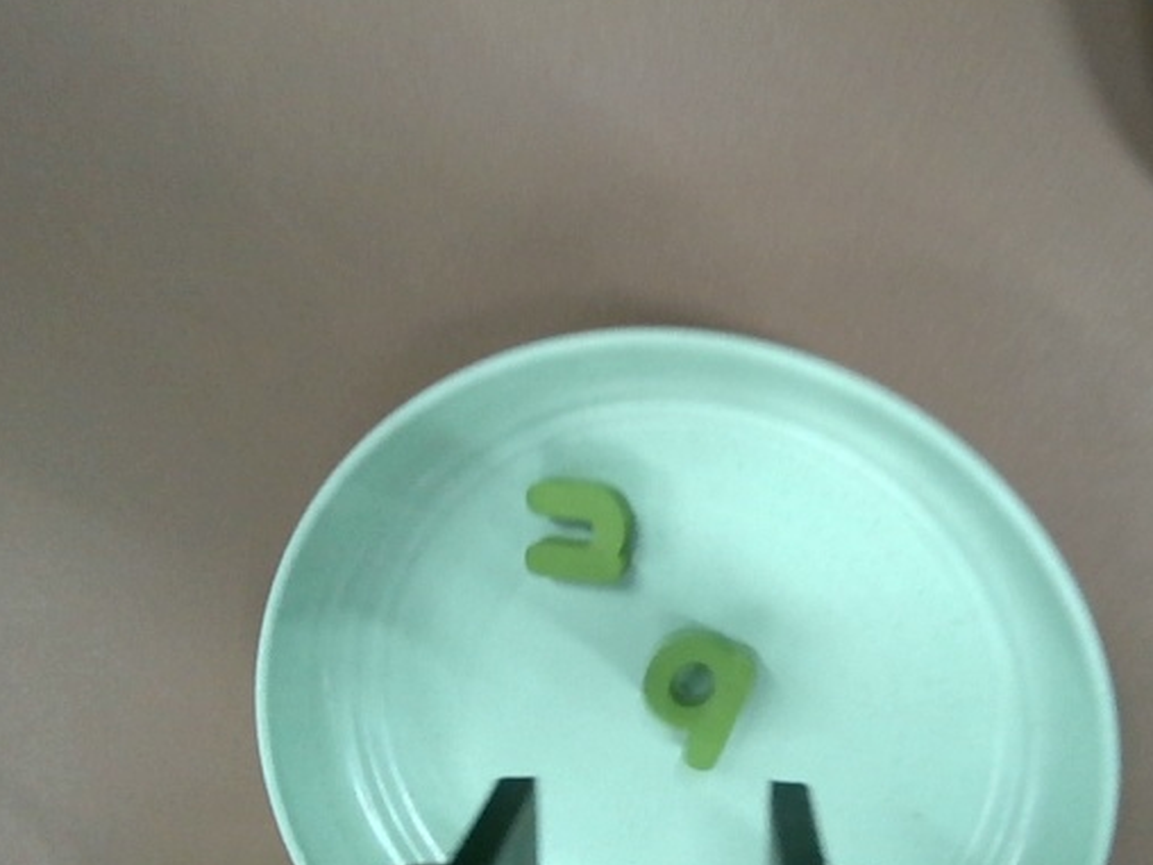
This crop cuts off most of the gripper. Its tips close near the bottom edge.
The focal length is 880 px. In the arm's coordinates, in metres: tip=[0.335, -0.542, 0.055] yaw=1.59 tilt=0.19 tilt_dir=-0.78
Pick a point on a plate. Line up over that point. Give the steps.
Plate: at (924, 627)
Going straight down, the gripper lands at: (691, 736)
Error right in the picture ≈ 0.055 m
Error up in the picture ≈ 0.027 m
Picture right, in the arm's axes = (cos(yaw), sin(yaw)) = (cos(1.59), sin(1.59)) = (-0.019, 1.000)
Picture up, in the arm's axes = (-sin(yaw), cos(yaw)) = (-1.000, -0.019)
Move = error right · picture right + error up · picture up = 0.055 · (-0.019, 1.000) + 0.027 · (-1.000, -0.019) = (-0.028, 0.054) m
Goal = tip + move = (0.335, -0.542) + (-0.028, 0.054) = (0.307, -0.488) m
Distance to move = √((-0.028)² + 0.054²) = 0.061 m
Lined up before the move (within 0.02 m)? 0.061 ≥ 0.02, so no
